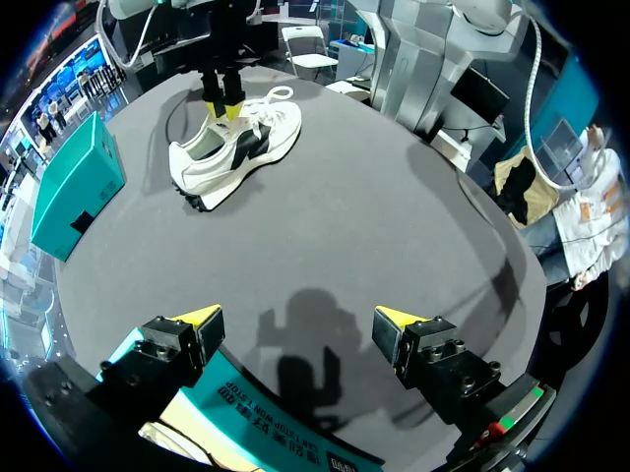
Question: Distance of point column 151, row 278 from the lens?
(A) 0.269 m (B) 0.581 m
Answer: (A) 0.269 m

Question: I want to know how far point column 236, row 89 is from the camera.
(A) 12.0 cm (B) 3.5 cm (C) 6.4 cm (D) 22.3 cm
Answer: (D) 22.3 cm

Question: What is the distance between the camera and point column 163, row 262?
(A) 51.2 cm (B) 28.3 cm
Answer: (B) 28.3 cm

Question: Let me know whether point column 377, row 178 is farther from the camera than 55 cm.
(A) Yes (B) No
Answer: (B) No

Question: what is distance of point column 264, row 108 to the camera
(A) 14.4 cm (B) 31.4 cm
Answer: (B) 31.4 cm

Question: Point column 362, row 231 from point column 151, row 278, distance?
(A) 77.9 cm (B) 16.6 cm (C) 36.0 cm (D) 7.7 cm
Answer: (C) 36.0 cm

